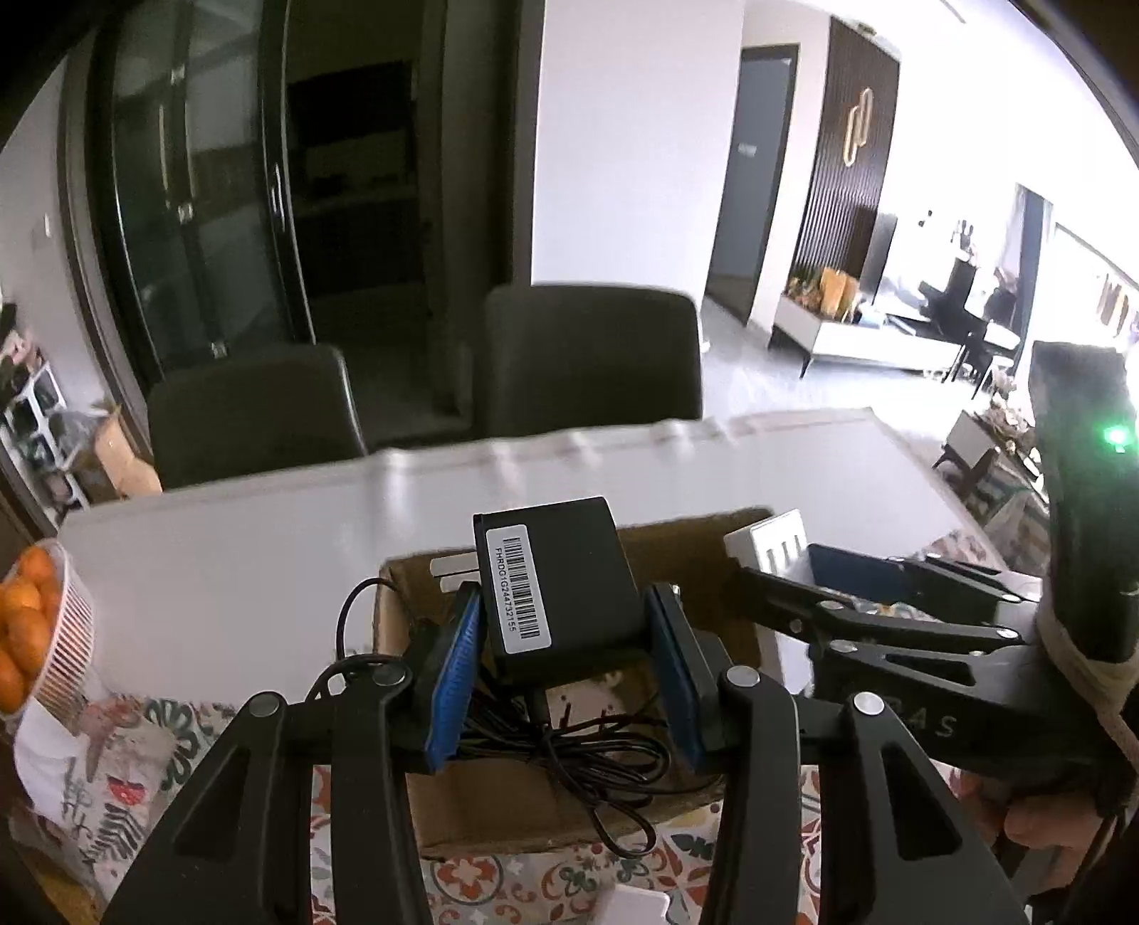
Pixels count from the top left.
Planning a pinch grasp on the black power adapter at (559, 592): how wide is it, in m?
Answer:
0.040 meters
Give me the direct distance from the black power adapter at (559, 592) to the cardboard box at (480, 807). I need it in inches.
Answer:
9.0 inches
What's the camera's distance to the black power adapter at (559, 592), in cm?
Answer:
11.2 centimeters
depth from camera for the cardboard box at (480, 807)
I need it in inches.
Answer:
9.1 inches
